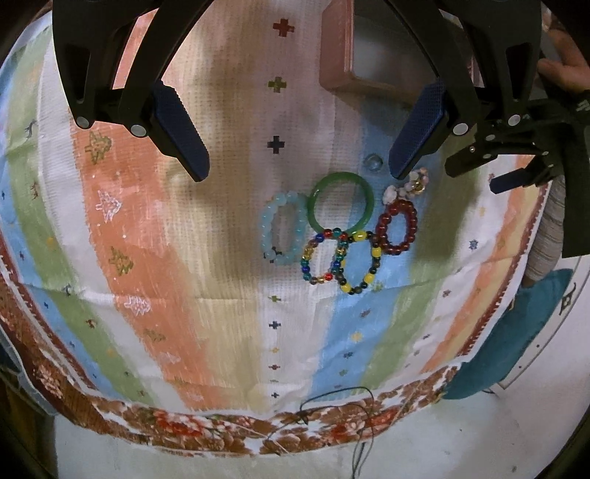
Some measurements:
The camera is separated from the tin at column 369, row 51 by 4 inches.
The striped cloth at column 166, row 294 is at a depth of 9 inches.
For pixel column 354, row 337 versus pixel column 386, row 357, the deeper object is pixel column 386, row 357.
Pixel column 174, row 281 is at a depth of 9 inches.
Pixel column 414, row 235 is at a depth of 11 inches.
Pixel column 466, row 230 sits 11 inches from the camera.
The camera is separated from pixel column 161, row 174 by 7 inches.
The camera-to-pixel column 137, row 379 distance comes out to 13 inches.
